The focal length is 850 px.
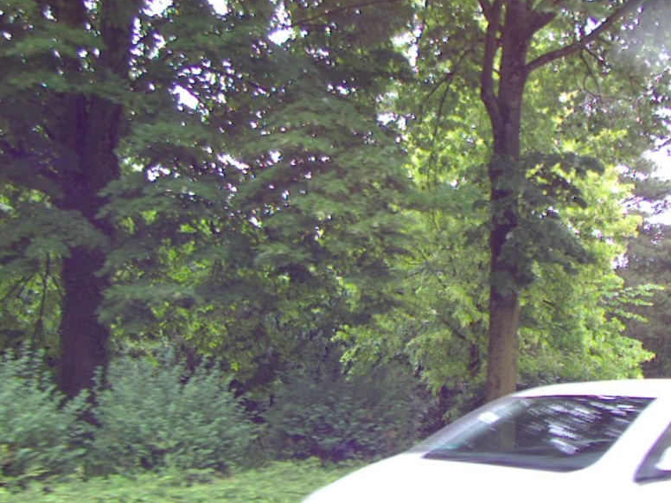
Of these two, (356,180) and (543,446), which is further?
(356,180)

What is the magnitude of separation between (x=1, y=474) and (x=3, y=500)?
0.54 m

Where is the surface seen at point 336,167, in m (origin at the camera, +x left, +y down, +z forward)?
(0.01, -0.80, 8.89)

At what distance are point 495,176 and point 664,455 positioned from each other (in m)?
6.71

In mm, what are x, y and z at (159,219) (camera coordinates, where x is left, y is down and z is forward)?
(2520, -433, 12080)

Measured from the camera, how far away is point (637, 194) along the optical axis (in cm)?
3967

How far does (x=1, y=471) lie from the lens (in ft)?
22.5

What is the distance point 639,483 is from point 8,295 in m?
16.2

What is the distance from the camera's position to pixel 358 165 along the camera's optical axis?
8.85m

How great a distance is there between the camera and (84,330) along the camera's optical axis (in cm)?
1306

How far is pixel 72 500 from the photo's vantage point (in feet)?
21.6

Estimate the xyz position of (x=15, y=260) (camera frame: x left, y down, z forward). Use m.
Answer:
(3.87, 0.10, 10.09)

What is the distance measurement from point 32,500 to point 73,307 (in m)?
6.92

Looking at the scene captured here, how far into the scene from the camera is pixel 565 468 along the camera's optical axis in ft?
15.6

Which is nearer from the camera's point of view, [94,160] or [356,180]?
[356,180]

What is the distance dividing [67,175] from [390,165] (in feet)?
20.8

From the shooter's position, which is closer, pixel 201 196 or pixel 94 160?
pixel 201 196

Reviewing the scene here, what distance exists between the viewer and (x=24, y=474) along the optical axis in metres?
7.08

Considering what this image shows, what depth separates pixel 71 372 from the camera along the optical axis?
13.0m

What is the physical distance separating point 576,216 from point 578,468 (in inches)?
678

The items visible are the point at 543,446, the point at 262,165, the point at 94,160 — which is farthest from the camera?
the point at 94,160

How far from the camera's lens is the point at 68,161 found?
36.5 ft

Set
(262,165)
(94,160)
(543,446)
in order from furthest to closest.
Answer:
(94,160), (262,165), (543,446)
